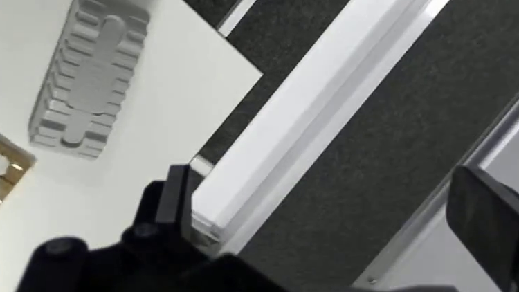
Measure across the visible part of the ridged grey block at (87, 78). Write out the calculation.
True size ≈ 12.8 cm
Edge pixels: (61, 151), (117, 0)
Size in pixels = √((117 - 61)² + (151 - 0)²) = 161 px
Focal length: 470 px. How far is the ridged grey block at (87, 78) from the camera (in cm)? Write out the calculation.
Distance = focal length · true size / size in pixels = 470 · 12.8 / 161 = 37.4 cm
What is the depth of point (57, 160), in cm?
43.3
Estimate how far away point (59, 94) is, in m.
0.358
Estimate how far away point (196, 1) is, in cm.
118.5
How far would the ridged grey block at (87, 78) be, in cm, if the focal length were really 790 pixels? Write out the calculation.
Distance = focal length · true size / size in pixels = 790 · 12.8 / 161 = 62.8 cm
